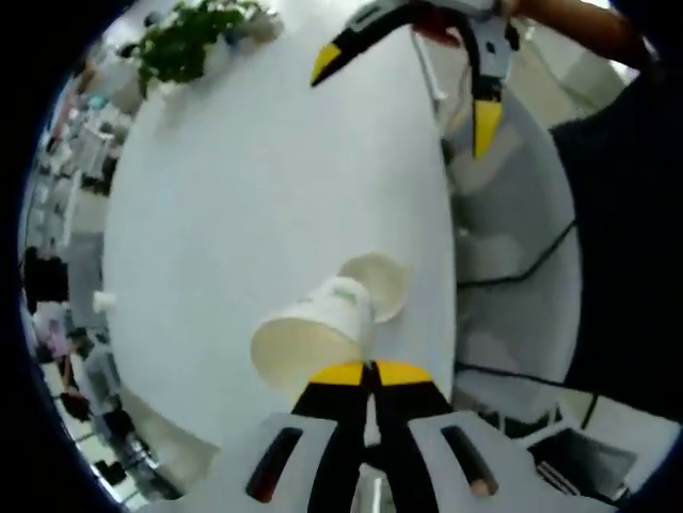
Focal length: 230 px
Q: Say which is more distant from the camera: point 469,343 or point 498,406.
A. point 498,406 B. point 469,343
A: B.
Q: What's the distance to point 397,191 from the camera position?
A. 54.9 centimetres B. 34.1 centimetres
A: B.
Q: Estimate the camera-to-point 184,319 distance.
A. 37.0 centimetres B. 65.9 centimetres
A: A.
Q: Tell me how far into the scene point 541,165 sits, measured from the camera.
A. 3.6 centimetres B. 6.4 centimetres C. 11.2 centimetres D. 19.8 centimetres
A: D.
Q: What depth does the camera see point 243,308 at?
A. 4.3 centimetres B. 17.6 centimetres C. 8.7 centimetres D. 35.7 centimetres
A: D.
